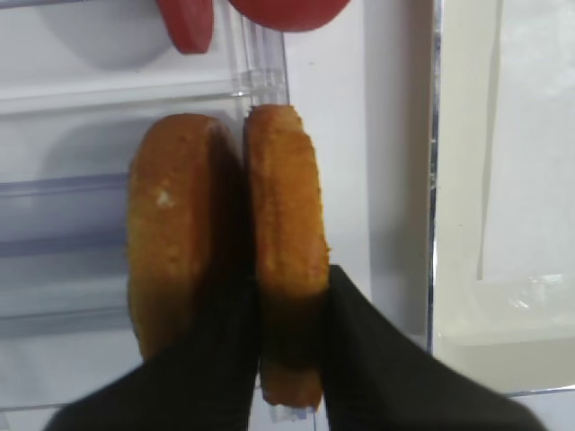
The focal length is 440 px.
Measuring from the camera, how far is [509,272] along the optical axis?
21.8 cm

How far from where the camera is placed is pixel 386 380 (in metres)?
0.065

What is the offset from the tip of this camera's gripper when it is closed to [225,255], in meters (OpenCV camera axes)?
(-0.019, -0.011, 0.004)

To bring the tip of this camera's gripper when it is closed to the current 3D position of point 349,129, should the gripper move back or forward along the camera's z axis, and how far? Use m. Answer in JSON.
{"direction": "forward", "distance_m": 0.073}

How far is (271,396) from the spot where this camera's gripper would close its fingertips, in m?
0.025

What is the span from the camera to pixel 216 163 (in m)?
0.129

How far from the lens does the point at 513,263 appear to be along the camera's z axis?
21.6 cm

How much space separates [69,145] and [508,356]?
23.8 cm

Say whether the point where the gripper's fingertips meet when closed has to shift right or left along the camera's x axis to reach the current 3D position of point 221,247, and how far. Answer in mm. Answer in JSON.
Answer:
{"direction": "left", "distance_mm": 20}

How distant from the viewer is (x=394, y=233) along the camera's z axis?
0.212 metres

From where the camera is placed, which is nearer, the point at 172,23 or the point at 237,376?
the point at 237,376

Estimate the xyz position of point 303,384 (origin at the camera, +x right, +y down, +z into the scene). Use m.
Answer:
(0.004, 0.047, 0.111)

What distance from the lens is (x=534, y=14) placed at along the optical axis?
0.176 meters

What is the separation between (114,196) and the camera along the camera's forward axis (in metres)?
0.202

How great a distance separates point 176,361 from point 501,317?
0.204 m

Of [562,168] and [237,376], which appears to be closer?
[237,376]

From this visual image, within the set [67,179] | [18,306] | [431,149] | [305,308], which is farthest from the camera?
[18,306]

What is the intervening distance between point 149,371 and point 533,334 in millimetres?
225

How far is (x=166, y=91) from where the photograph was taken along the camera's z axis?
0.186m

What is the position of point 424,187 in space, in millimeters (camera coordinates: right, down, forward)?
(63, -4, 204)

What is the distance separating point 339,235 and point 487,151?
0.250 ft

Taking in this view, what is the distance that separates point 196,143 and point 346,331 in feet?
0.219

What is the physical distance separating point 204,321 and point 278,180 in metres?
0.035

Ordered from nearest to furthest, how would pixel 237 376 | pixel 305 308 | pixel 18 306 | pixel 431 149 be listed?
pixel 237 376 → pixel 305 308 → pixel 431 149 → pixel 18 306

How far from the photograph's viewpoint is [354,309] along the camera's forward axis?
0.299 feet

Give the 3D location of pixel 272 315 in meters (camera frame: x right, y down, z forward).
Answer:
(-0.004, 0.028, 0.102)

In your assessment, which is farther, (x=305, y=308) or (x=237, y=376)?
(x=305, y=308)
